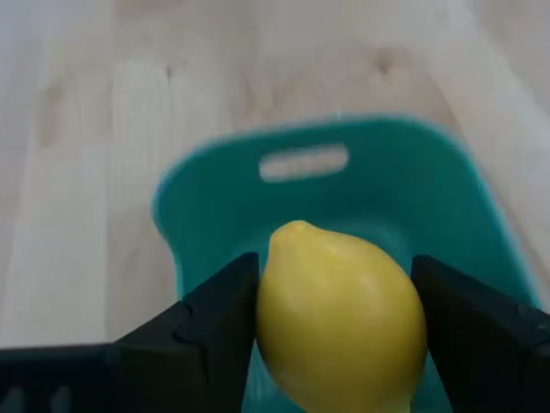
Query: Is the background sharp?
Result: No, it's blurry.
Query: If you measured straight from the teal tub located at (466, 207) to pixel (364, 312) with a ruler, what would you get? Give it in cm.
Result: 6.5
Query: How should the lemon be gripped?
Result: Hold it around its sides with gentle, even pressure so it doesn't get squashed or slip.
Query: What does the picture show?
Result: A black gripper holds a yellow lemon over a teal plastic container on a light wooden surface.
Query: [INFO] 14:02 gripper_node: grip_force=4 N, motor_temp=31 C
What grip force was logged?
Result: The logged grip force was 4 N.
